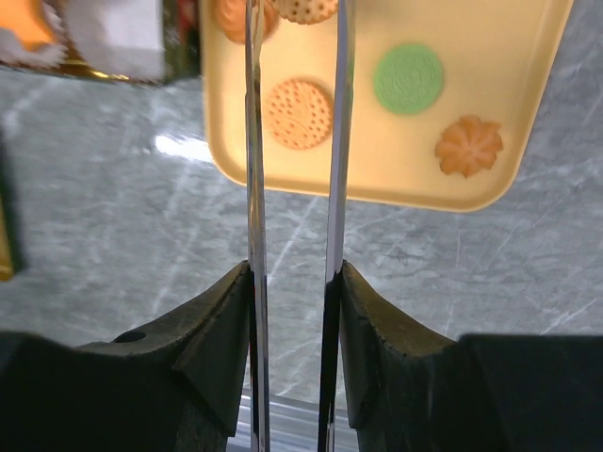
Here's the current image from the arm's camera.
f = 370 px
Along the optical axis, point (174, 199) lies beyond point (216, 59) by 6.0 centimetres.
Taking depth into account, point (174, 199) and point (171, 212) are 1.4 centimetres apart.
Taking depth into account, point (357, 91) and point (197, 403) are 22.7 centimetres apart.
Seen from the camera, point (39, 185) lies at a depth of 33.3 centimetres.
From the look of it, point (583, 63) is 22.8 centimetres from the camera.
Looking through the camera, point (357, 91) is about 25.4 centimetres away.
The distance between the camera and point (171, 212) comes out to 32.3 centimetres.
